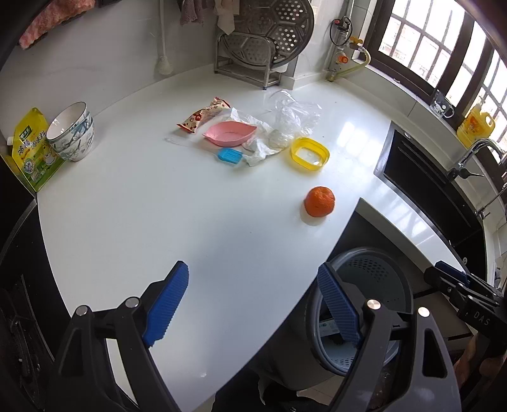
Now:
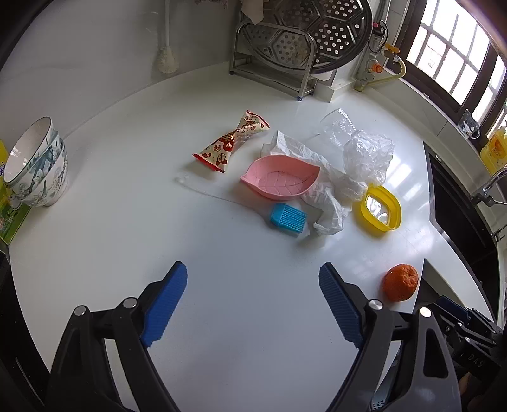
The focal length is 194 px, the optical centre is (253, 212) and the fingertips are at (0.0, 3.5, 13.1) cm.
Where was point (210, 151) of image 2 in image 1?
[187, 122]
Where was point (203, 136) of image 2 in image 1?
[186, 115]
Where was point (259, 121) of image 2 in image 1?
[221, 103]
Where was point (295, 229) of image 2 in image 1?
[232, 161]
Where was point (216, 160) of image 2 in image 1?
[190, 126]
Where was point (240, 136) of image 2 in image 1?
[207, 112]
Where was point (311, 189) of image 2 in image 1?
[249, 139]
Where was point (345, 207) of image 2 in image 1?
[272, 149]
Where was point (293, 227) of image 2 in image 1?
[231, 159]
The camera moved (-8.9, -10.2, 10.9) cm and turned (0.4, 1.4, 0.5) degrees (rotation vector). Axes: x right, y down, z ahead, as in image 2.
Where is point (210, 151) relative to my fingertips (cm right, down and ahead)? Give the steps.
In image 1: (187, 122)
Lens distortion: too large to triangulate
Depth by eye ≈ 23.6 cm
Right of the camera ≈ -5.4 cm
Down from the camera ≈ -7.7 cm
Offset = (right, down, depth) − fingertips = (-5.4, -7.7, 23.6) − (0.0, 3.5, 13.1) = (-5.4, -11.2, 10.5) cm
Between the fingers? no
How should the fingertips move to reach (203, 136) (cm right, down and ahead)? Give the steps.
In image 1: (186, 115)
Lens distortion: too large to triangulate
Depth by eye ≈ 27.6 cm
Right of the camera ≈ -7.7 cm
Down from the camera ≈ -11.6 cm
Offset = (right, down, depth) − fingertips = (-7.7, -11.6, 27.6) − (0.0, 3.5, 13.1) = (-7.7, -15.1, 14.5) cm
Between the fingers? no
